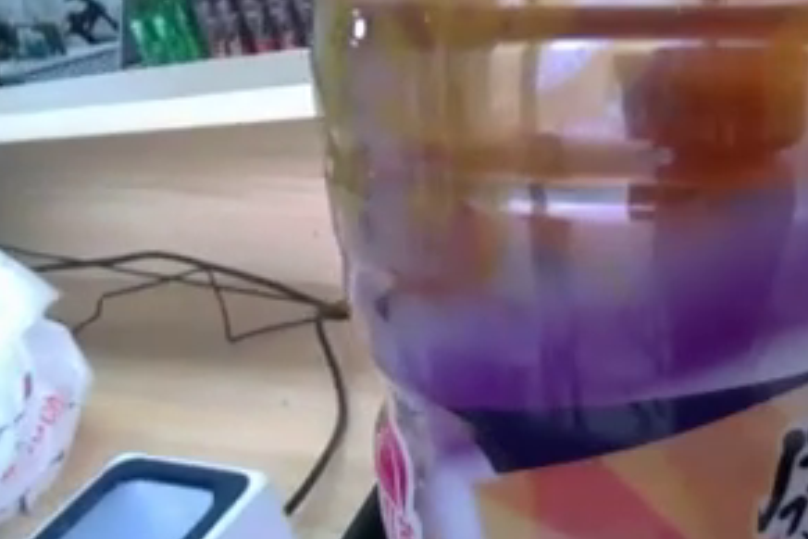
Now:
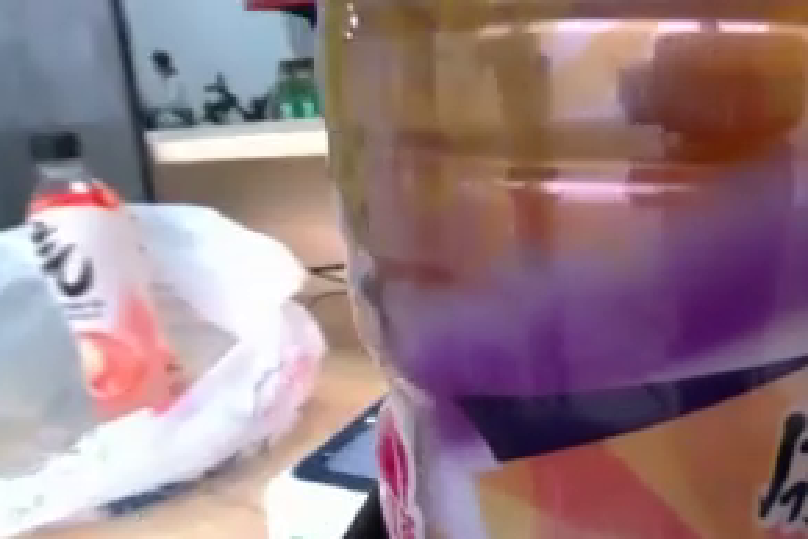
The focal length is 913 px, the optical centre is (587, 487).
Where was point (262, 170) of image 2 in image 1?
[31, 149]
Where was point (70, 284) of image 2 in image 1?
out of view
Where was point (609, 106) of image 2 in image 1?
moved
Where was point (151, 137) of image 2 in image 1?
out of view
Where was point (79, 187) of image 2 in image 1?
out of view
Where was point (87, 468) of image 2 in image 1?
out of view
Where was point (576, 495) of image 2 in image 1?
moved
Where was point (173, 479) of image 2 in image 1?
out of view
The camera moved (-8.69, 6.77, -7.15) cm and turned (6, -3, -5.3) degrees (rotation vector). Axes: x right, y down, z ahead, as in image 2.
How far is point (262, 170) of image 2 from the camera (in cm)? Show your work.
Match in image 1: (31, 149)
Lens distortion: small
Corrected for the turn = (31, 149) rotated by (-6, 3, 5.3) degrees = (139, 218)
Shift in x = 139 − 262 = -123 px
Pixels from centre = 139 − 587 = -448 px
Depth = (focal length × move right − pixels from centre × move ahead) / shift = (913 × (-8.69) − (-448) × (-7.15)) / (-123) = (-7933.97 − 3203.2) / (-123) = -11137.17 / (-123) = 90.5 cm
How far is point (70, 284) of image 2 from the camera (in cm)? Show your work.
Match in image 1: out of view, so can't triangulate
Estimated depth ≈ 60.9 cm
